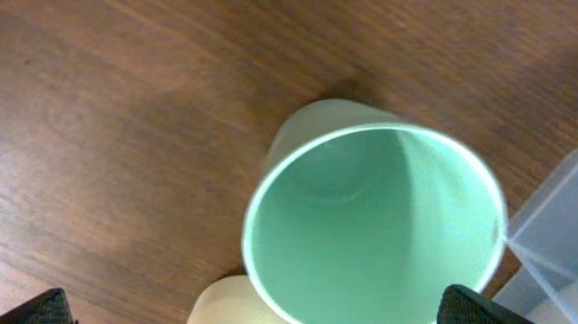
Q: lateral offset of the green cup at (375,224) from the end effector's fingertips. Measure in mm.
right: 53 mm
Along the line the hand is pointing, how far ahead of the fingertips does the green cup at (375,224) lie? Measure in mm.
about 75 mm
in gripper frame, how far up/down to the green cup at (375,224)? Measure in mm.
down: 26 mm
